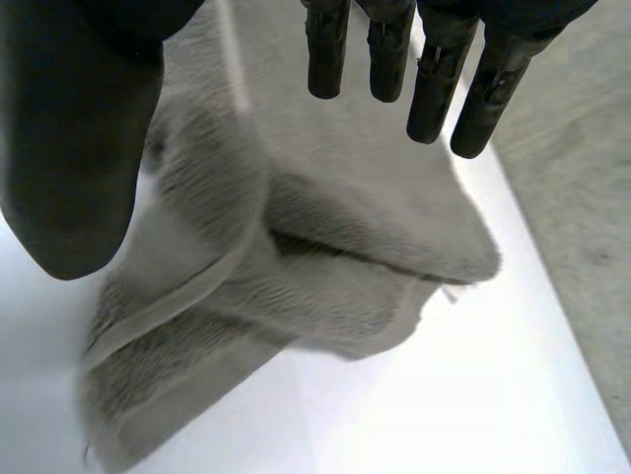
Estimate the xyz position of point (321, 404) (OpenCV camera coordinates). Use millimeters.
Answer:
(5, 93, 212)

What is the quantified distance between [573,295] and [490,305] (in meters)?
0.266

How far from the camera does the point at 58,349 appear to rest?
5.61 inches

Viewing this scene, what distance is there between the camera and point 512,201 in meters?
0.619

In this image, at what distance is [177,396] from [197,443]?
0.021 m

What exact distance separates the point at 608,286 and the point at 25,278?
0.670 metres

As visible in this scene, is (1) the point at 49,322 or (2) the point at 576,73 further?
(2) the point at 576,73

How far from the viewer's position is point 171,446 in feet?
0.511

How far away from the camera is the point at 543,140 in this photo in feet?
2.005

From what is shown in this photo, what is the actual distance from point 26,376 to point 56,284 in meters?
0.034

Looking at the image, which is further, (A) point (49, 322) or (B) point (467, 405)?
(B) point (467, 405)

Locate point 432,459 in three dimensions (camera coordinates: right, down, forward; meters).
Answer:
(0.080, 0.150, 0.256)

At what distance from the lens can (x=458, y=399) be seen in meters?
0.302

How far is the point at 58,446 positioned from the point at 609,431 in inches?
25.97

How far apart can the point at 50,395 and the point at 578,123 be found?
27.54 inches

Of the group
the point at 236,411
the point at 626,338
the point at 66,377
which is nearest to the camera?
the point at 66,377

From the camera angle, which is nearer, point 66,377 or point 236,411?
point 66,377

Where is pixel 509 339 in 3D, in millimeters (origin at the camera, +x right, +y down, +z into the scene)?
(209, 112, 409)

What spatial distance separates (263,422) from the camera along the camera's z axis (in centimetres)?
18.5

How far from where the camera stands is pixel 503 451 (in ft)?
1.050

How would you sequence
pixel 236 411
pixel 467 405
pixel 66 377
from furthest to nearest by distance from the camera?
pixel 467 405, pixel 236 411, pixel 66 377

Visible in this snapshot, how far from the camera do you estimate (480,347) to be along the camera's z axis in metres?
0.359

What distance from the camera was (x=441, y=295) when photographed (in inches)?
13.55
